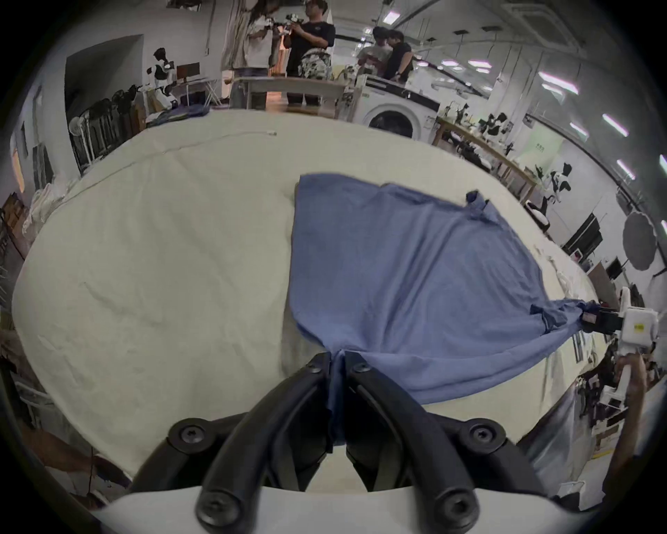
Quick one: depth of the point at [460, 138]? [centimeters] 446.3
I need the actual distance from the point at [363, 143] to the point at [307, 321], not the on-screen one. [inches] 24.0
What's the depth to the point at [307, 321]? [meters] 0.199
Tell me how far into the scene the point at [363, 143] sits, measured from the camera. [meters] 0.569
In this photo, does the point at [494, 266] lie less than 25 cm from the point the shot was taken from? No
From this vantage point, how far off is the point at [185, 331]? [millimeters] 160
